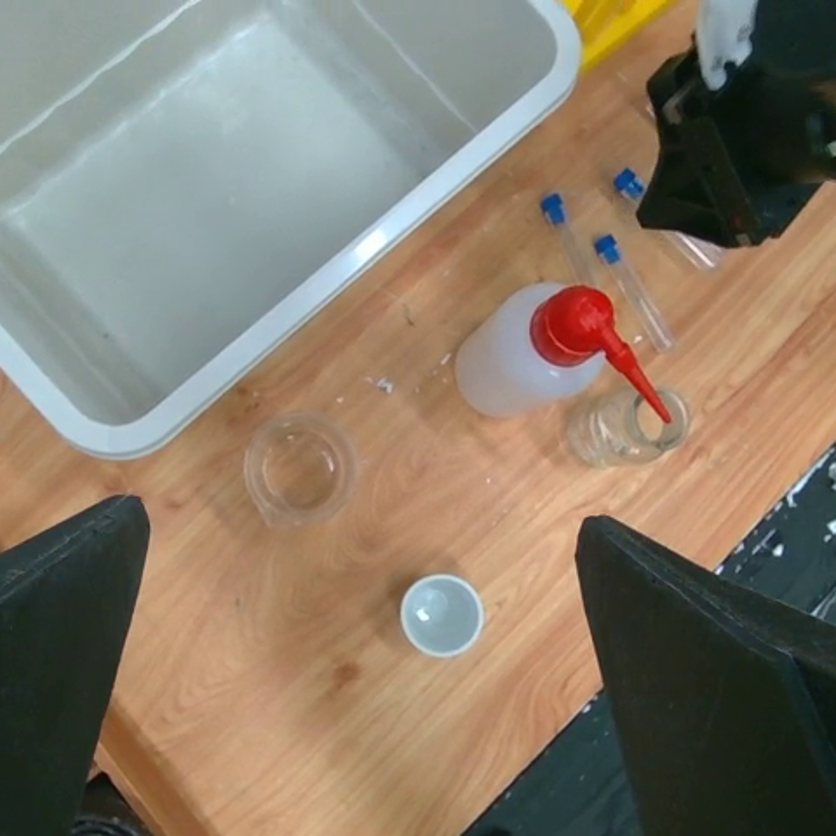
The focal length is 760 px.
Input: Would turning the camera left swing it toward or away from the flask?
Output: Away from.
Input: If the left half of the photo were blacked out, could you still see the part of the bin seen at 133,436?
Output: No.
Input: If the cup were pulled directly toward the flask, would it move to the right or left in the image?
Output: Right.
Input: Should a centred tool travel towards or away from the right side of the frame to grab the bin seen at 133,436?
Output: Away from.
